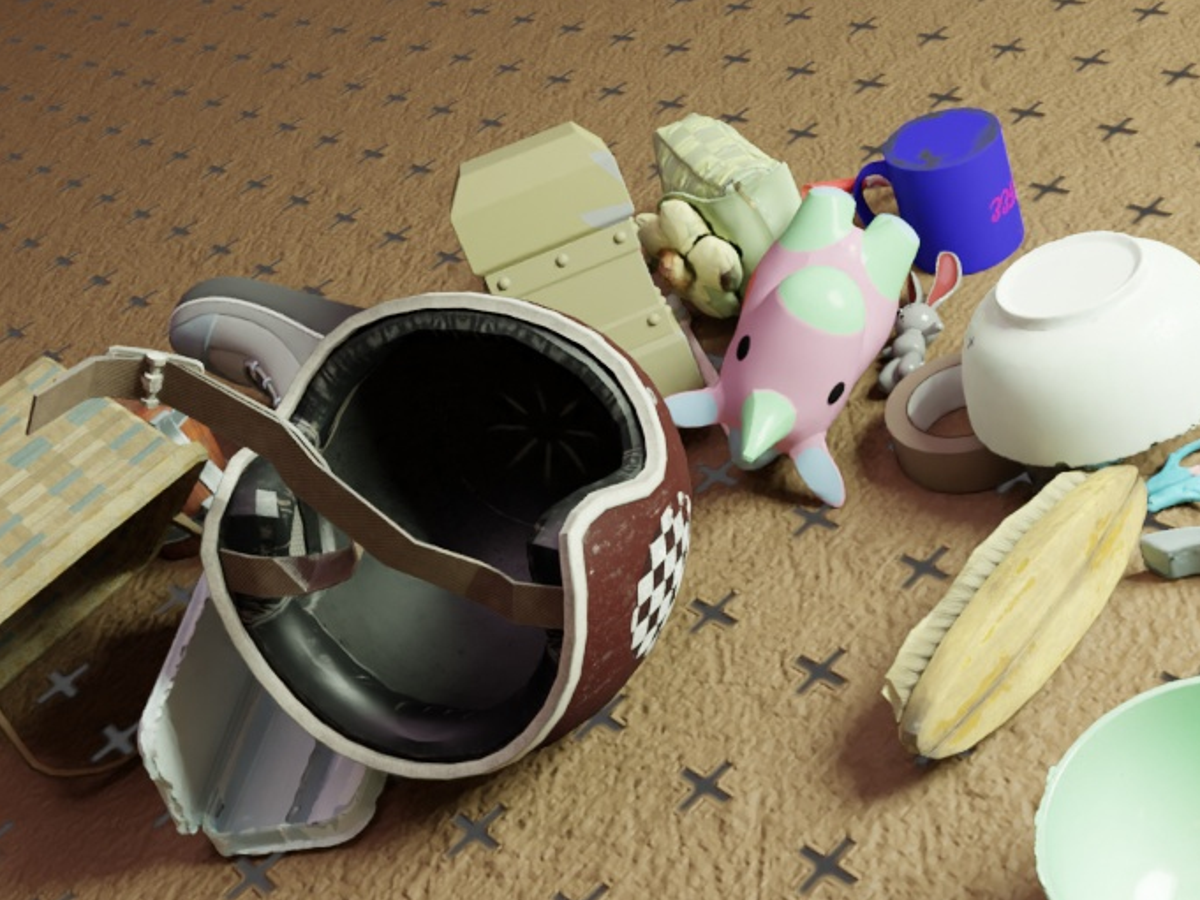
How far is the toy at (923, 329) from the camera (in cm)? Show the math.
Edge pixels: (943, 252), (891, 390)
Physical span parallel to the image plane: about 9.3 cm
Apparent span = sqrt((943 - 891)^2 + (390 - 252)^2) = 147 px
Focal length: about 1620 px
Depth = focal length * physical span / apparent span = 1620 * 9.3 / 147 = 102.5 cm
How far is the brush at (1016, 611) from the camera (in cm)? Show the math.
Edge pixels: (1133, 466), (910, 749)
Physical span parallel to the image plane: about 17.4 cm
Apparent span = sqrt((1133 - 910)^2 + (749 - 466)^2) = 360 px
Depth = focal length * physical span / apparent span = 1620 * 17.4 / 360 = 78.3 cm
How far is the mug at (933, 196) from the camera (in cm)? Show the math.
Edge pixels: (851, 190), (1017, 190)
Physical span parallel to the image plane: about 11.1 cm
Apparent span = 1017 - 851 = 166 px
Depth = focal length * physical span / apparent span = 1620 * 11.1 / 166 = 108.3 cm
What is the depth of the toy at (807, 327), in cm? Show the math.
Edge pixels: (851, 196), (736, 464)
Physical span parallel to the image plane: about 17.7 cm
Apparent span = sqrt((851 - 736)^2 + (464 - 196)^2) = 292 px
Depth = focal length * physical span / apparent span = 1620 * 17.7 / 292 = 98.2 cm
